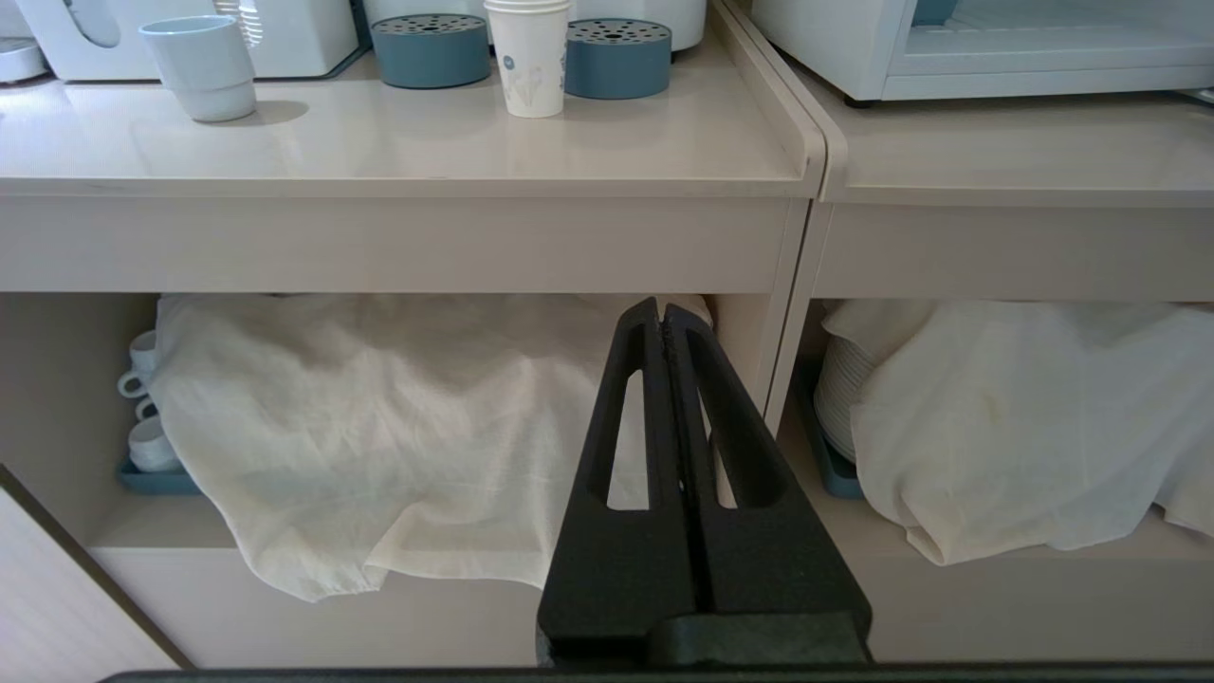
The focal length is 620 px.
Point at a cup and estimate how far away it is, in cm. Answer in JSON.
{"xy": [195, 44], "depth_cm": 51.0}
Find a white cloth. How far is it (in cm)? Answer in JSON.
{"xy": [377, 415], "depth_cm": 74.7}
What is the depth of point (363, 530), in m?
0.785
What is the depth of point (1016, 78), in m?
0.561
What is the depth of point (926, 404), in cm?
71.6
